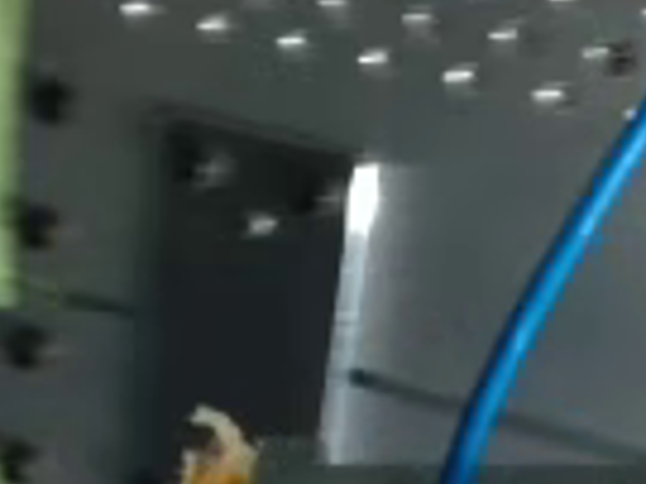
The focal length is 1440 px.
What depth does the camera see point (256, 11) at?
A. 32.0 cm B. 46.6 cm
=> A
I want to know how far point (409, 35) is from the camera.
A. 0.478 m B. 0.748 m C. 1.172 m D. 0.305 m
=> D
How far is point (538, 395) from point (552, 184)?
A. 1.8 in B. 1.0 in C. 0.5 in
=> A
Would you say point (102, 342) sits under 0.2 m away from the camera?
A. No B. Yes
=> A
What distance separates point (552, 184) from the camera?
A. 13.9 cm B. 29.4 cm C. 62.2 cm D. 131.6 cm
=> B
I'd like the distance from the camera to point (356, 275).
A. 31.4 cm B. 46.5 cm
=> A
